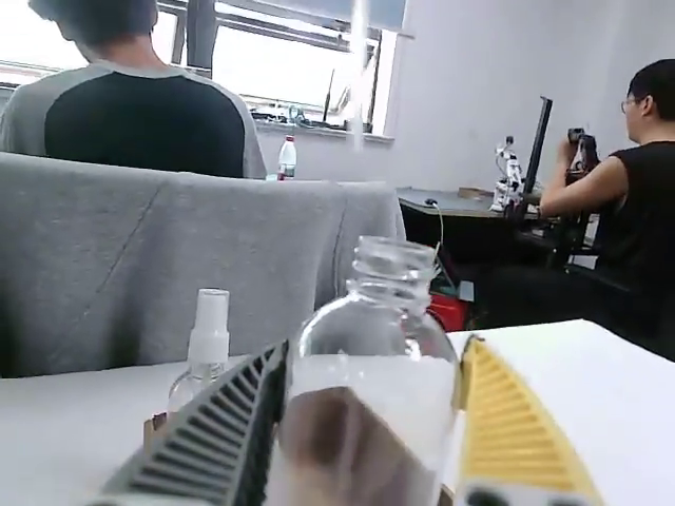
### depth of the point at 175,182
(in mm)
478

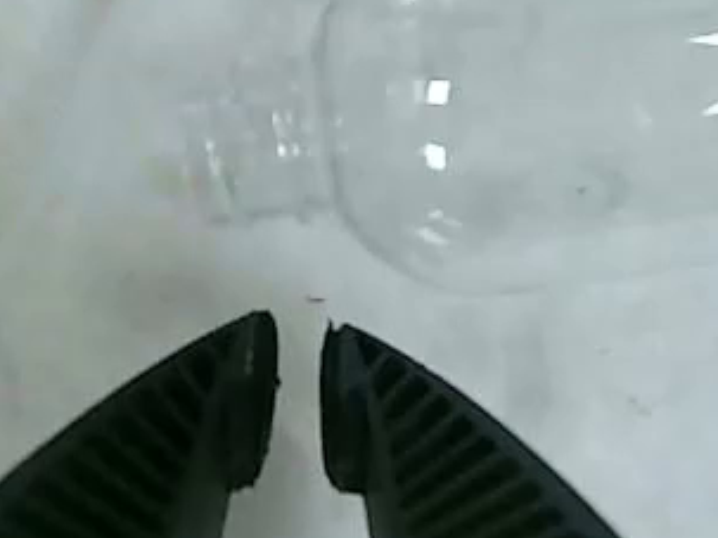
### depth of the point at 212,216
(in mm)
145

